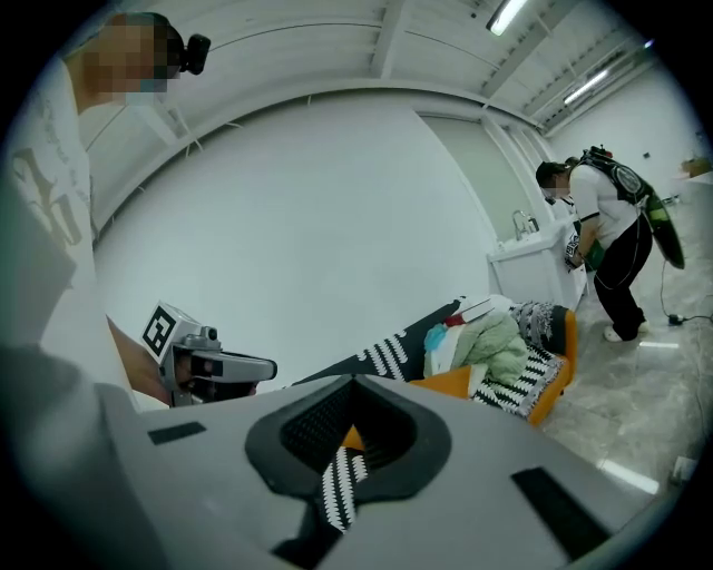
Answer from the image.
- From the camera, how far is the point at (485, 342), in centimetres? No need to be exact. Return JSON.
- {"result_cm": 54}
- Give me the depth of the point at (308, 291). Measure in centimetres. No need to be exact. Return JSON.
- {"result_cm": 91}
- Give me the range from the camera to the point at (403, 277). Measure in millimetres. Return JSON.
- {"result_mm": 981}
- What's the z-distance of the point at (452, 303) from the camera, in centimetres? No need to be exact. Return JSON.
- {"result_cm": 96}
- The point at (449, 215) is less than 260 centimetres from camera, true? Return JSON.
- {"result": true}
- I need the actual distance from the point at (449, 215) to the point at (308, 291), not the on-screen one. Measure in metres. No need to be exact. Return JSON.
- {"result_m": 1.09}
